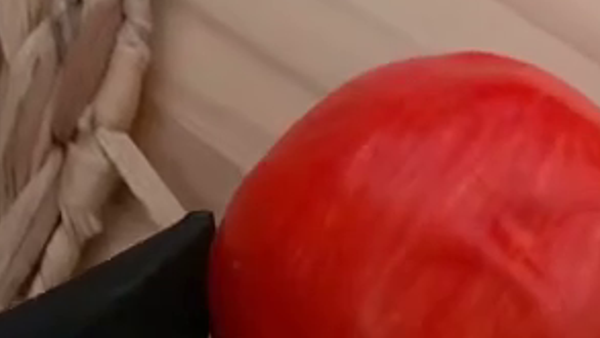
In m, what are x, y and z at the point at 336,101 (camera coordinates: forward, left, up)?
(0.091, -0.005, 0.009)

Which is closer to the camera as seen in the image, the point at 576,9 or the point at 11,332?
the point at 11,332

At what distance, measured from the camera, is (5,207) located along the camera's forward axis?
0.153 m

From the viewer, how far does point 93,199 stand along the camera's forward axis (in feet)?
0.499

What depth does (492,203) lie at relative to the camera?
2.92 inches

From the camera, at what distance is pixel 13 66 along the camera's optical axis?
15.6cm

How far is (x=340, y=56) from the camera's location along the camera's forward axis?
5.87 inches

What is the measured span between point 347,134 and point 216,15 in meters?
0.085

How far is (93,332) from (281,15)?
0.098 metres

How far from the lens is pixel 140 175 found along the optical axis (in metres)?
0.150

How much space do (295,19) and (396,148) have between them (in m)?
0.081

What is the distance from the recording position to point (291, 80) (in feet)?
0.497

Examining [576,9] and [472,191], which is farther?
[576,9]

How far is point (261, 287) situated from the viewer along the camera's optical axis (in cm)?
8.4

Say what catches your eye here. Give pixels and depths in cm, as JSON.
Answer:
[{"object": "red apple", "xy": [465, 263], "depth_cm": 7.3}]

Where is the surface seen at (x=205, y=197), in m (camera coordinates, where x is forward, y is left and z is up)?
(0.153, 0.020, -0.006)

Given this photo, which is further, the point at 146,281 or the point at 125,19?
the point at 125,19
